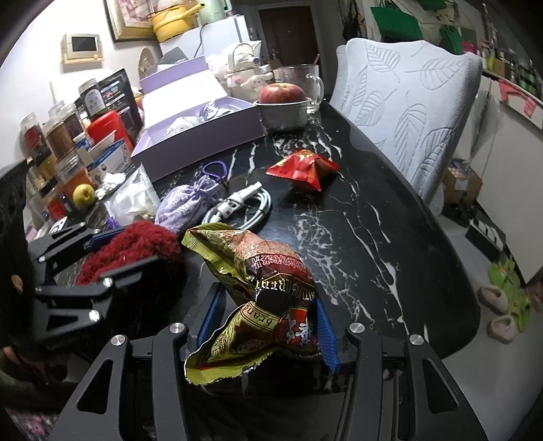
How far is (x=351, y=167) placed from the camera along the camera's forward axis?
228 mm

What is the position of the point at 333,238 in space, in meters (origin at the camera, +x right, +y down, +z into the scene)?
(0.054, 0.006, 0.165)

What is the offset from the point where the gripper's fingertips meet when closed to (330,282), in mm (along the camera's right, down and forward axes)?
(43, -1, 10)

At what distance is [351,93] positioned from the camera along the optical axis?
0.470 m

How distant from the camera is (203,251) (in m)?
0.101

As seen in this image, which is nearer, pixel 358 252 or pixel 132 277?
pixel 132 277

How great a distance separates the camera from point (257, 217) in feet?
0.606

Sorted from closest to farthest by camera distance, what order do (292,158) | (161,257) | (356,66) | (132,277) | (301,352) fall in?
(301,352), (132,277), (161,257), (292,158), (356,66)

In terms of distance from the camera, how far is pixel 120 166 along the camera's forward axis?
1.264 ft

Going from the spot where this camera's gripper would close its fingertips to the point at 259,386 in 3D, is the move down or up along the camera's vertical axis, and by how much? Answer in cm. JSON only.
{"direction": "down", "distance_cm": 5.7}

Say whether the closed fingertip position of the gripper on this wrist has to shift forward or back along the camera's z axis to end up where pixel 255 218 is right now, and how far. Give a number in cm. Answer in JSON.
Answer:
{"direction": "forward", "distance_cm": 5.6}

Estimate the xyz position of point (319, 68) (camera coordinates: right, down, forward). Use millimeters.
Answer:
(990, -3076, 2965)

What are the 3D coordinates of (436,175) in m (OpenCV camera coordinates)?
(0.292, -0.097, 0.265)

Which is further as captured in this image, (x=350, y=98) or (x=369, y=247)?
(x=350, y=98)

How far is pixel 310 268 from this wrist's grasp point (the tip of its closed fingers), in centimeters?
3.8

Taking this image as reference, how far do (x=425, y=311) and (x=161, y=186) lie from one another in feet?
1.158

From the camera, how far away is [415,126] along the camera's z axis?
11.12 inches

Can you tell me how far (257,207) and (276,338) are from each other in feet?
0.480

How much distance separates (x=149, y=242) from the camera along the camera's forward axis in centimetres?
14.0

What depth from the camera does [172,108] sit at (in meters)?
0.433

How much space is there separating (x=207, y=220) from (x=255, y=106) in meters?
0.220

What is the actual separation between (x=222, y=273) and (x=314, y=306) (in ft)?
0.154

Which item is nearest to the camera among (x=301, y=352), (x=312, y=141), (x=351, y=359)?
(x=351, y=359)

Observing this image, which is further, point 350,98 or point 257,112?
point 350,98

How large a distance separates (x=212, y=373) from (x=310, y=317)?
5.0cm

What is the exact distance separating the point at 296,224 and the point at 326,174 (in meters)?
0.071

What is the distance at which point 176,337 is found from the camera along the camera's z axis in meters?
0.068
